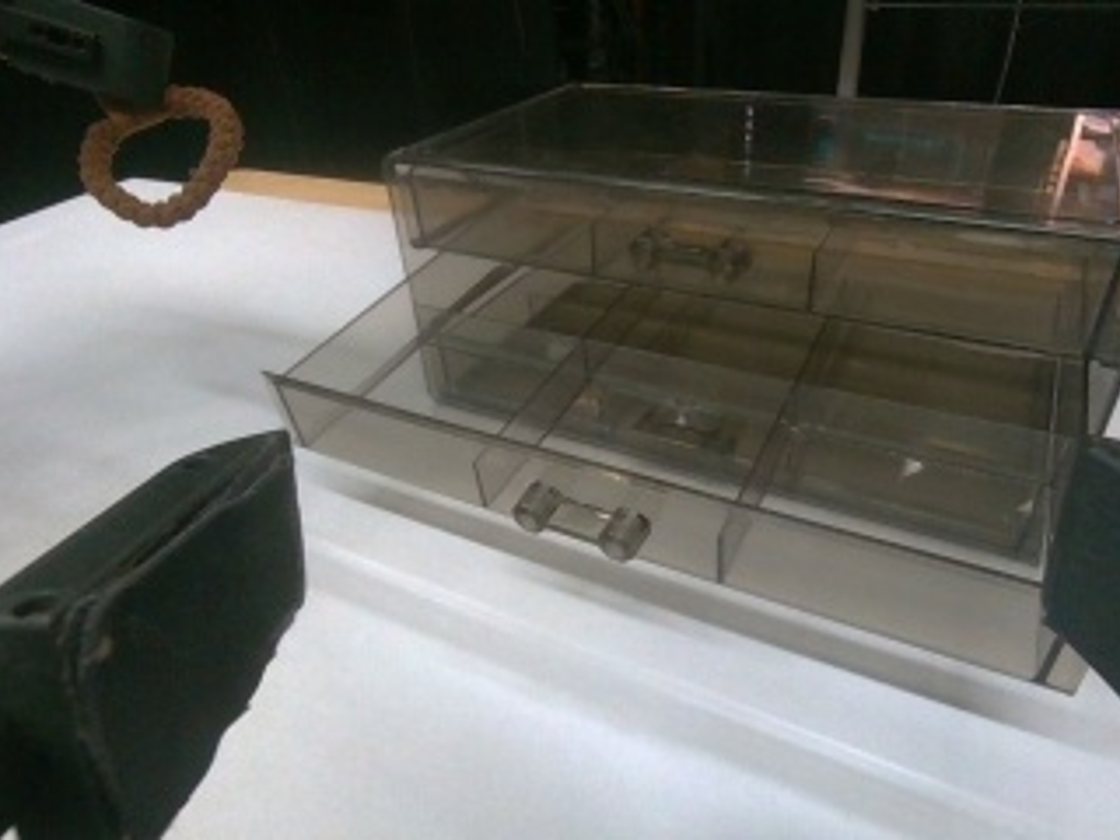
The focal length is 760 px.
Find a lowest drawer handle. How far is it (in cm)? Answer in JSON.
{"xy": [617, 530], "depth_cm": 18.7}
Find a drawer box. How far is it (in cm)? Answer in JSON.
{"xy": [747, 344], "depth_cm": 23.9}
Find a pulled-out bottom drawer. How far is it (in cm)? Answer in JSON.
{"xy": [792, 453], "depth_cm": 25.1}
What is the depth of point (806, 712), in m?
0.20
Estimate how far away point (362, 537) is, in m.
0.26
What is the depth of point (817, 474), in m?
0.25
